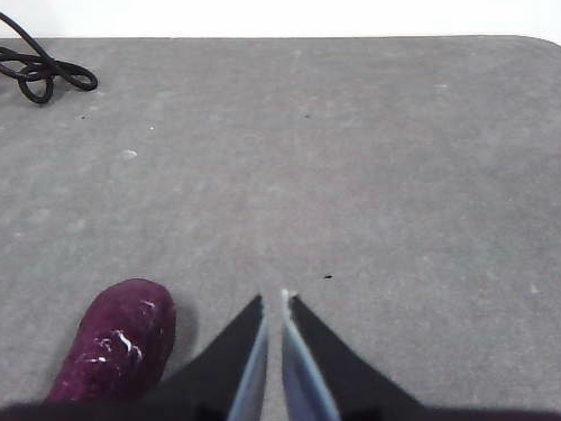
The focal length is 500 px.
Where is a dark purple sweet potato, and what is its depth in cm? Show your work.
Position in the image: (116, 360)
Edges: (77, 331), (162, 368)
Apparent span = √((162 - 77)² + (368 - 331)²) = 93 px
True span ≈ 4.2 cm
Depth = focal length × true span / apparent span = 500 × 4.2 / 93 = 22.6 cm
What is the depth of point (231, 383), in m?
0.084
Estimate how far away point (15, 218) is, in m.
0.369
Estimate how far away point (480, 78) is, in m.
0.612
